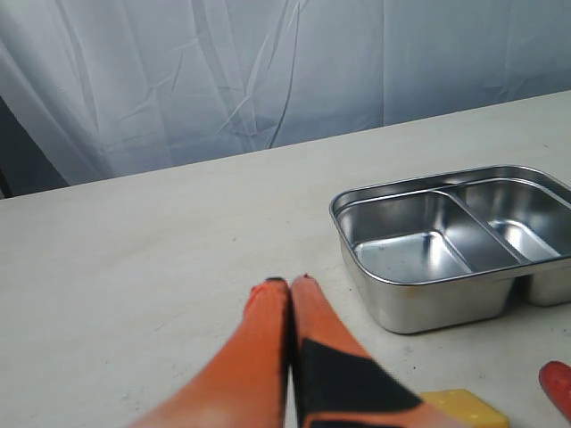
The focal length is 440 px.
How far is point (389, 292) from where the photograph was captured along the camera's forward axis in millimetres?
317

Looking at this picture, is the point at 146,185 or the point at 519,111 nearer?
the point at 146,185

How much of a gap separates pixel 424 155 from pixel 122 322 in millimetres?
439

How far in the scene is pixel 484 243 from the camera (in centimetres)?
38.8

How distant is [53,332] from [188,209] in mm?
206

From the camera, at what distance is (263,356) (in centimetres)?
7.9

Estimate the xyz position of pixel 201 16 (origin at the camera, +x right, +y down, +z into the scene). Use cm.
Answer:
(-12.0, -25.6, 63.8)

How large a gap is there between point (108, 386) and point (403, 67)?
2.080 feet

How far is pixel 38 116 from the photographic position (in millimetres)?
661

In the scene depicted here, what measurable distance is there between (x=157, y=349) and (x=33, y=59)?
0.47 meters

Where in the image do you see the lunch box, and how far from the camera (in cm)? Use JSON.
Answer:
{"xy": [428, 308], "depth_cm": 32.5}

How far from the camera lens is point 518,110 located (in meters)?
0.73

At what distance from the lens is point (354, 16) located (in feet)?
2.24

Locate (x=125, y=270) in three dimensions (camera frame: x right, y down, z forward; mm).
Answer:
(-160, 78, 446)

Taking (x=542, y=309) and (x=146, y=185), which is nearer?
(x=542, y=309)

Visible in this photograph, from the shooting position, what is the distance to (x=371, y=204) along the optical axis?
0.43 m

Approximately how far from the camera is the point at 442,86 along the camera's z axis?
0.77 meters

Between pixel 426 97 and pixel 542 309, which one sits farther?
pixel 426 97
